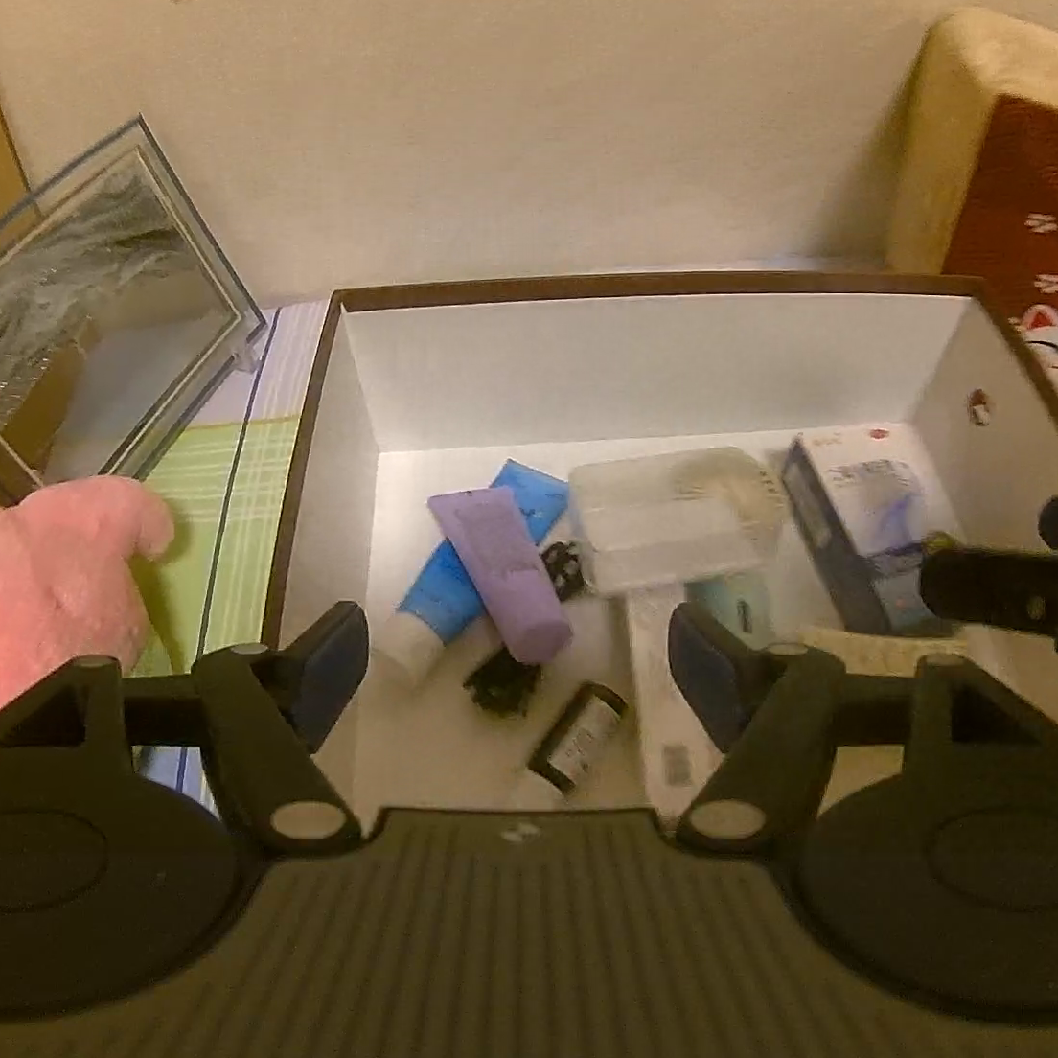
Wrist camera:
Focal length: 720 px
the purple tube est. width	3.3 centimetres
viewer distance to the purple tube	33.7 centimetres
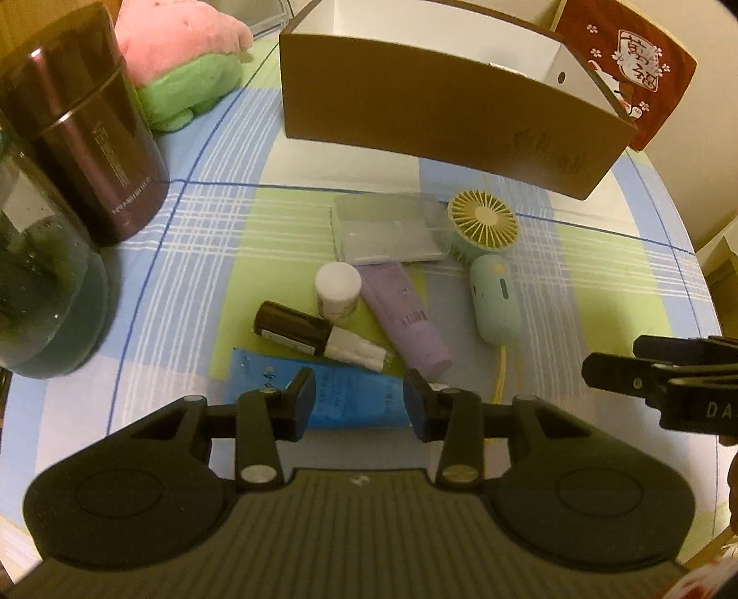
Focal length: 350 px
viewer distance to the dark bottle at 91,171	18.1 centimetres
